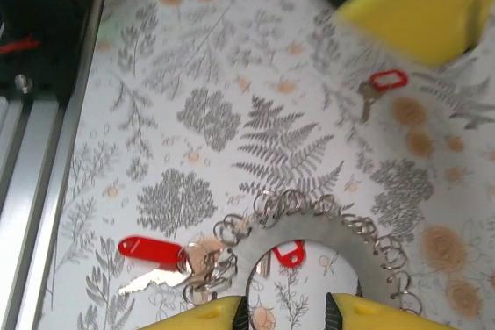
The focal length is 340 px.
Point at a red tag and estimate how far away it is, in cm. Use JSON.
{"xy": [137, 247], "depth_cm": 25.5}
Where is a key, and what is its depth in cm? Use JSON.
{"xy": [369, 93], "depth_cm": 36.3}
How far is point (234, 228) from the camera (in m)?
0.28
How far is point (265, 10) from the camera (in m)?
0.41
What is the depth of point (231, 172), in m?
0.30
